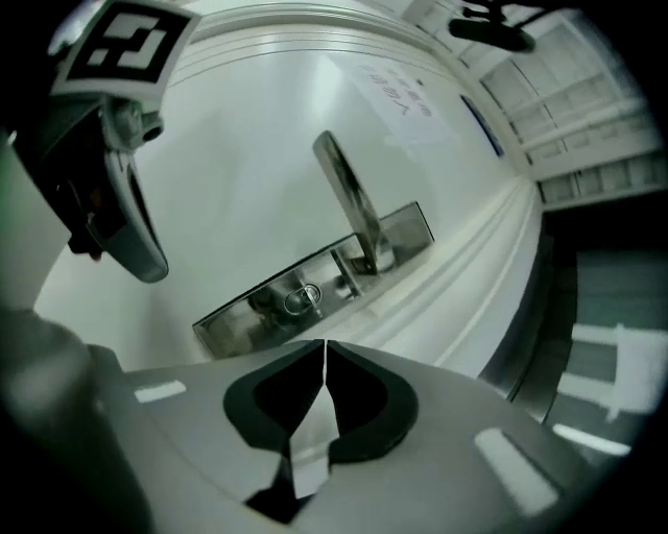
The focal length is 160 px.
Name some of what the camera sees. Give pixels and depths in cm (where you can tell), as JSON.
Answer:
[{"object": "lever handle", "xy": [353, 204], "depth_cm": 12.2}, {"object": "printed paper notice", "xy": [401, 99]}, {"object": "lock plate", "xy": [262, 304], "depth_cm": 15.3}]

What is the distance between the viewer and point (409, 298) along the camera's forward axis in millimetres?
180

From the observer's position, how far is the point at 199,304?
5.70 inches

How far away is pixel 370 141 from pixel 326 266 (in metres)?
0.200

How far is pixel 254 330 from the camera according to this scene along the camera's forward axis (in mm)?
150

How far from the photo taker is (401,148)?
0.213m

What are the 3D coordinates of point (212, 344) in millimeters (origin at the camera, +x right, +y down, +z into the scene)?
(-134, 90, 140)

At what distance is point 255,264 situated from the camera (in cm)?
16.2

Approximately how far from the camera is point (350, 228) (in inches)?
7.45

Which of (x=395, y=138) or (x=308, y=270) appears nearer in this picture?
(x=308, y=270)

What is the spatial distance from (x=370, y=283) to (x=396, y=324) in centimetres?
5.7

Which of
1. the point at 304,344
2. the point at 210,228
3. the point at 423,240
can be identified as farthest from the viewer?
the point at 423,240

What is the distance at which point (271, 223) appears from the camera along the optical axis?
0.167 m

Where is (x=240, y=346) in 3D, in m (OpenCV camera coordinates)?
(-0.101, 0.090, 0.147)

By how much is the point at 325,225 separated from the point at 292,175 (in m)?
0.073

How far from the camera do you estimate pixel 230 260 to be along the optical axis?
155mm

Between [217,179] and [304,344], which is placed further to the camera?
[217,179]

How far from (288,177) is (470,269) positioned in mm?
286
